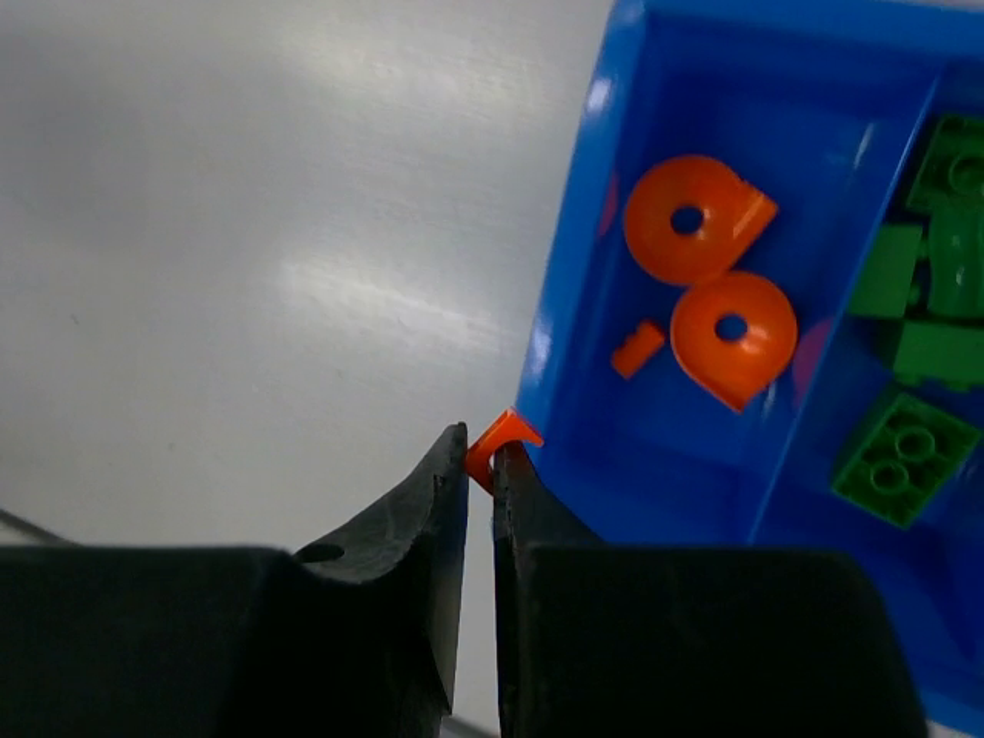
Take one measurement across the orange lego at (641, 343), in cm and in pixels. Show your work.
Actual size ≈ 2.5 cm
Edges: (615, 369), (657, 328)
Size in the image = √((657 - 615)² + (369 - 328)²) = 59 px
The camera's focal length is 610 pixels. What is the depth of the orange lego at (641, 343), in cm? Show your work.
Distance from the camera = focal length × actual size / size in the image = 610 × 2.5 / 59 = 25.8 cm
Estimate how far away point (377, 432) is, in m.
0.326
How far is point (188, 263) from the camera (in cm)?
33.1
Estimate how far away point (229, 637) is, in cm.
3.1
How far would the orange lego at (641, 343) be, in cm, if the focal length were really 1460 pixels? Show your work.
Distance from the camera = focal length × actual size / size in the image = 1460 × 2.5 / 59 = 61.9 cm
